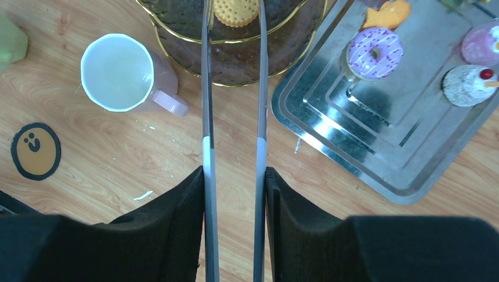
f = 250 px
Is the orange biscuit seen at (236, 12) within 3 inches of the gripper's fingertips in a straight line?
no
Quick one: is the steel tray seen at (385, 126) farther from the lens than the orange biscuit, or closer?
farther
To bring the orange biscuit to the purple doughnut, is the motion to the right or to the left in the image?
right
